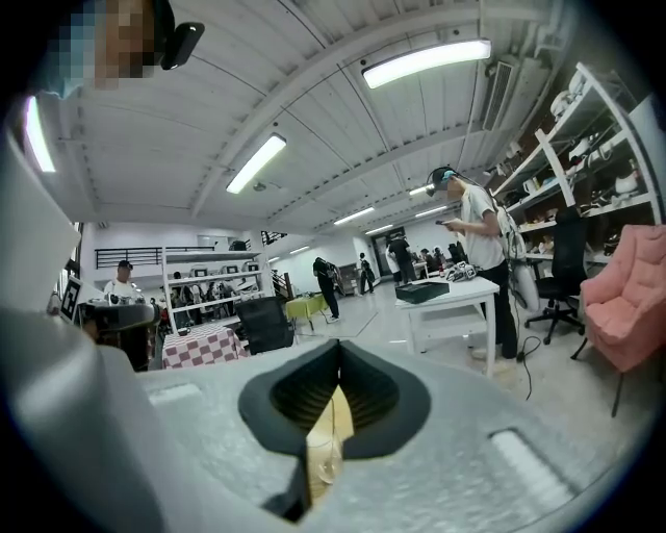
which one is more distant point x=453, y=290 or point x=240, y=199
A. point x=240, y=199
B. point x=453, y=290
A. point x=240, y=199
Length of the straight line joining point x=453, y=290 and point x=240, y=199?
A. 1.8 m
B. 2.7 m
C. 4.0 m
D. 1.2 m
C. 4.0 m
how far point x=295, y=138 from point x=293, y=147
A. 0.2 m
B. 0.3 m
A. 0.2 m
